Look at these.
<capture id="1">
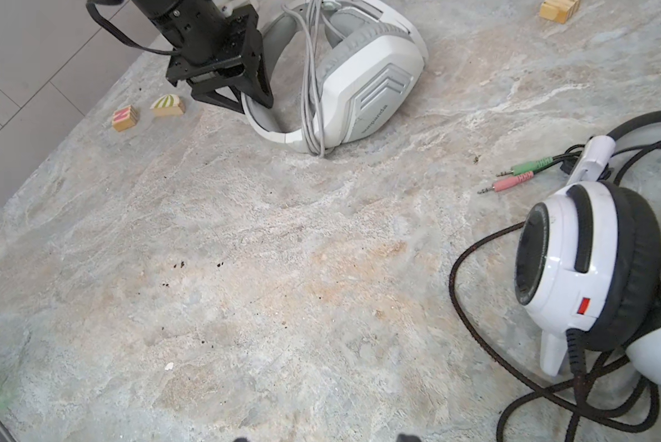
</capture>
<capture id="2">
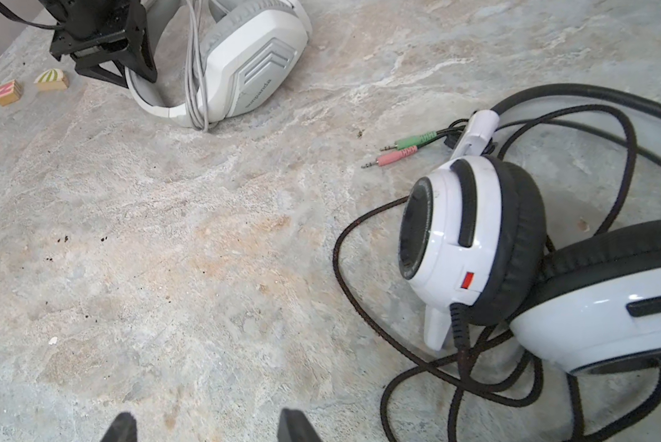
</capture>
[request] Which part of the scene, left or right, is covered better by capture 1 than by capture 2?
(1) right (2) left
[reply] (2)
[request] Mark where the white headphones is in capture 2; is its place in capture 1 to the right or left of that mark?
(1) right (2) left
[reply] (1)
